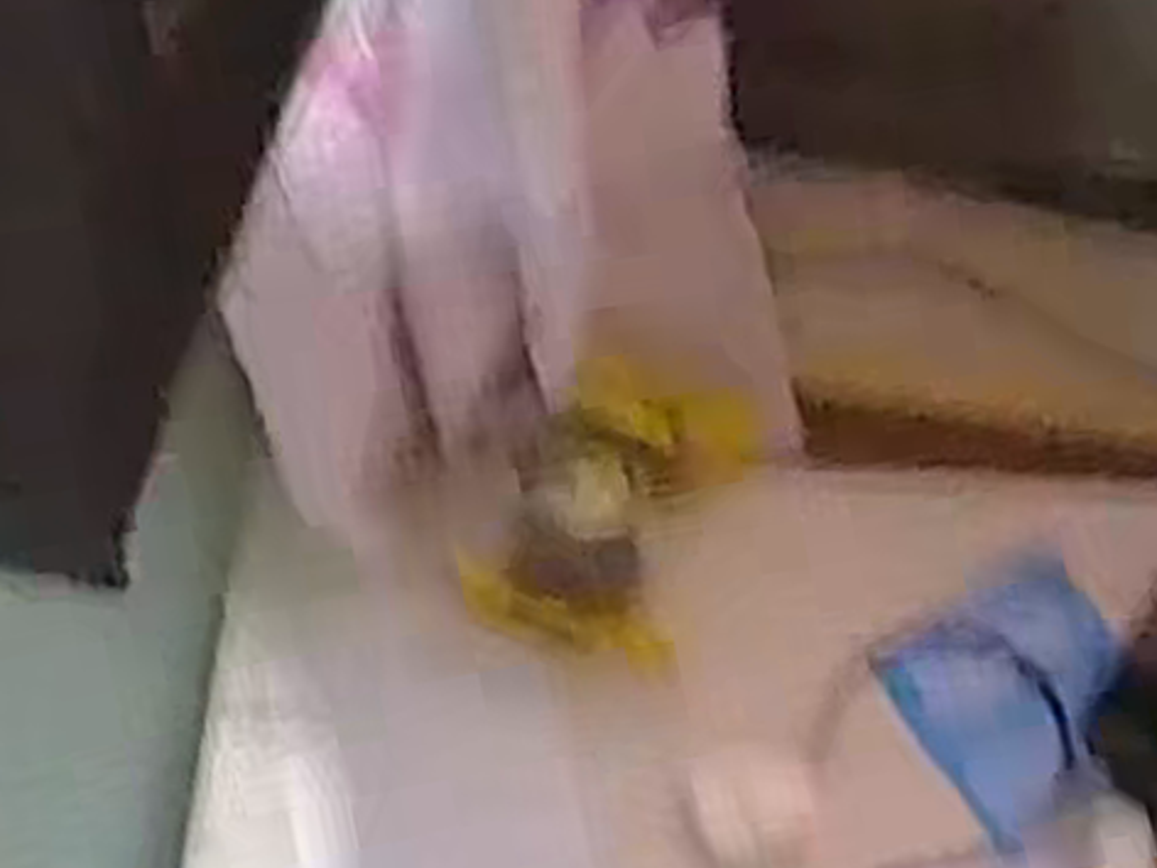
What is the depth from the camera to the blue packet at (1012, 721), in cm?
99.7
